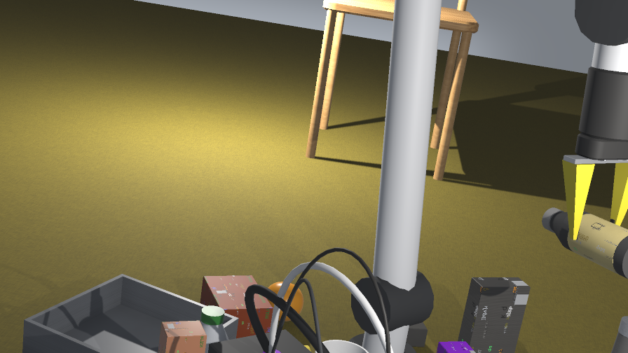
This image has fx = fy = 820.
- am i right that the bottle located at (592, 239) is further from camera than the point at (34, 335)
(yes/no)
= no
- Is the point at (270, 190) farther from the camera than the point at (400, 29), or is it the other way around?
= point at (270, 190)
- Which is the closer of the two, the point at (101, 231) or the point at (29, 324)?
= point at (29, 324)
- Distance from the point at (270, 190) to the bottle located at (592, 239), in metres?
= 1.20
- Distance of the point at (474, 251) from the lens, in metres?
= 1.87
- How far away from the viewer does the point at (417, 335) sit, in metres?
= 1.38
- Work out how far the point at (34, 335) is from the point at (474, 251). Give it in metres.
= 1.04
